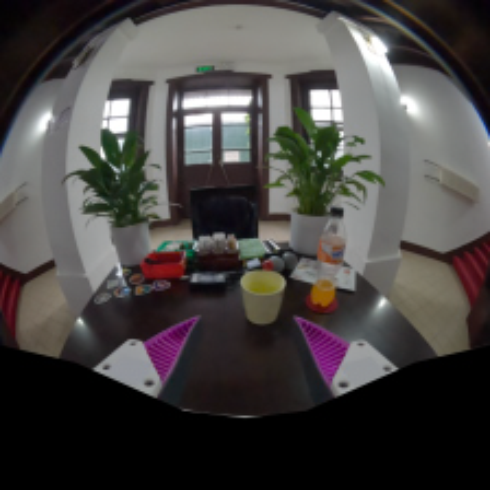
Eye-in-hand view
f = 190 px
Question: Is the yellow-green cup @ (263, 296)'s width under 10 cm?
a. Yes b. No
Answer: a

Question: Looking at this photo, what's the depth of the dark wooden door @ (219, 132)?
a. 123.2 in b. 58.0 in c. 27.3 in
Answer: a

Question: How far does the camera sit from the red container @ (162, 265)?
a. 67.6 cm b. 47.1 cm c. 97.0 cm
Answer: b

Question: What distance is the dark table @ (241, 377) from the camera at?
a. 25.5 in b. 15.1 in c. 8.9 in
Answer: c

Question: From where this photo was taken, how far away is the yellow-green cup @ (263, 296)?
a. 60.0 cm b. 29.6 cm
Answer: b

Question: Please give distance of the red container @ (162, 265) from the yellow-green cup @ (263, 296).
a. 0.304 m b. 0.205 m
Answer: a

